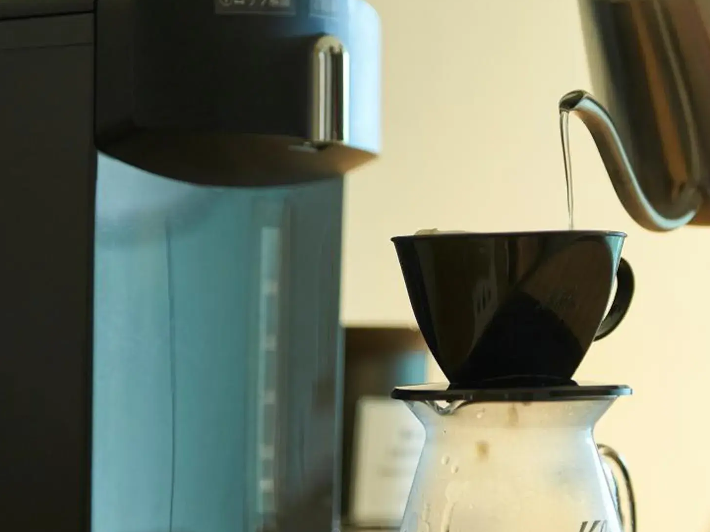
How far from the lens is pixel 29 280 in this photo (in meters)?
0.79

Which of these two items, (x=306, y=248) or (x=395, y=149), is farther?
(x=395, y=149)

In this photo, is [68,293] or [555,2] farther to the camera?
[555,2]

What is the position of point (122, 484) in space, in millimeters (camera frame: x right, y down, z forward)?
(-112, 106, 789)

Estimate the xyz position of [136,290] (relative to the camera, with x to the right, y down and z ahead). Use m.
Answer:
(-0.11, 0.01, 0.80)

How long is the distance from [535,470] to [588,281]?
0.31 feet

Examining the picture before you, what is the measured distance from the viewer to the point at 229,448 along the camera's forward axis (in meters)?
0.85

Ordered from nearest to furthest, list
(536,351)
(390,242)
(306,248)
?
(536,351)
(306,248)
(390,242)

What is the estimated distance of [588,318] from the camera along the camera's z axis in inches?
29.7

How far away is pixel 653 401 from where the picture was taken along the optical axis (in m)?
1.64

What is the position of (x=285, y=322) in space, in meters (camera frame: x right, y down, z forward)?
(-0.04, 0.03, 0.89)

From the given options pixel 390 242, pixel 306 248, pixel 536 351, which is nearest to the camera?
pixel 536 351

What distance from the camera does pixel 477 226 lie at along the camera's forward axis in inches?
56.9

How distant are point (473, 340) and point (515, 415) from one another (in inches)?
1.8

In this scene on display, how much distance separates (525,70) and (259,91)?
2.48 ft

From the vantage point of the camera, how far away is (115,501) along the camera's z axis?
784mm

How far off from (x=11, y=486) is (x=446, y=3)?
2.54 ft

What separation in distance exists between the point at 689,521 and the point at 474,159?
483mm

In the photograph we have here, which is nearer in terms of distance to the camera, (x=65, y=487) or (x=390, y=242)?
(x=65, y=487)

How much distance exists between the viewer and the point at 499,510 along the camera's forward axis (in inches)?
29.7

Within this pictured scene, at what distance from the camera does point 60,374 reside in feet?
2.55

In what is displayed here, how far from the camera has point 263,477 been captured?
872mm

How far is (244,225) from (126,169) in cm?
9
